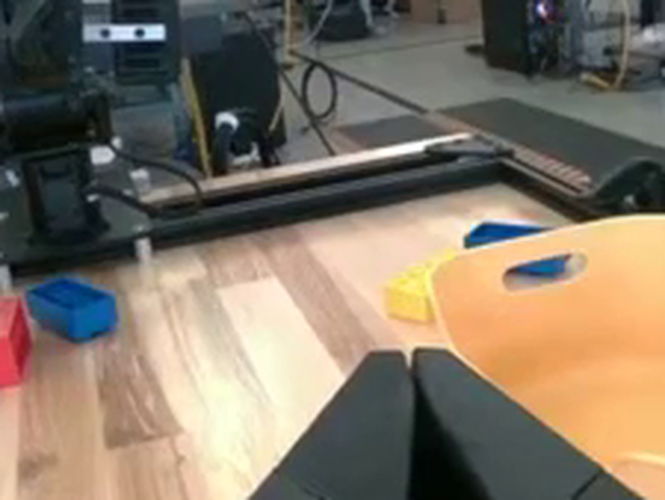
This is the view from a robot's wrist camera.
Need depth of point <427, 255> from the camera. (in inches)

27.1 in.

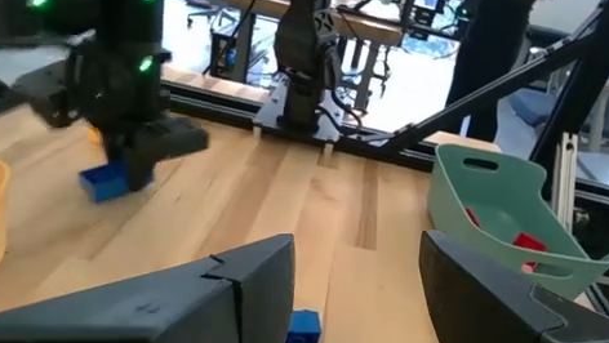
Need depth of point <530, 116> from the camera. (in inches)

88.7 in.

